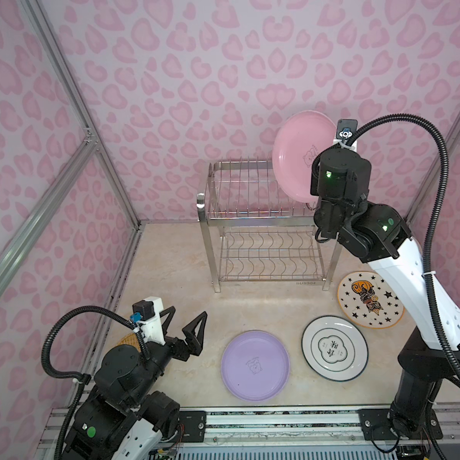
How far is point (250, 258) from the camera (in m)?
1.05
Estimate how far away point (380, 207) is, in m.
0.44
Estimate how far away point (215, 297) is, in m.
1.00
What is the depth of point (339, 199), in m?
0.43
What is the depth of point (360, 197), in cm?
42.0
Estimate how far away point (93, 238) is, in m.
0.98
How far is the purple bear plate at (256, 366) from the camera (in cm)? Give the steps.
Edge pixels: (220, 366), (291, 366)
Real span ≈ 20.6 cm
Span in the image = 291 - 220 = 71 px
Focal length ≈ 290 px
Depth = focal length × real span / span in the image = 290 × 20.6 / 71 = 84.1 cm
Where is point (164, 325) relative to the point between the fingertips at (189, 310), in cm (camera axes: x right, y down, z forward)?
-5.7, 3.4, 0.2
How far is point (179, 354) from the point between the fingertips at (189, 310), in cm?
10.8
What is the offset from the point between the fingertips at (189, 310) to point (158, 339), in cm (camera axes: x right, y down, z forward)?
-3.5, 3.3, -10.0
